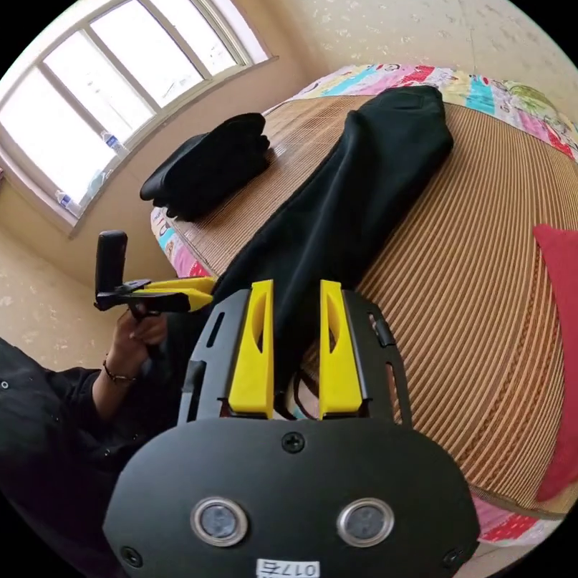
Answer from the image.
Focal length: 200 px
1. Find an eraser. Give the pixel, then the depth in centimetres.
I can't tell, because I don't see any eraser.
2. Depth-wise, which is further back, pixel column 137, row 158 or pixel column 417, row 156? Tell me briefly.
Pixel column 137, row 158 is the more distant one.
3. Range to the folded black garment at column 210, row 162? Tell me briefly.
Estimated at 39.7 centimetres.
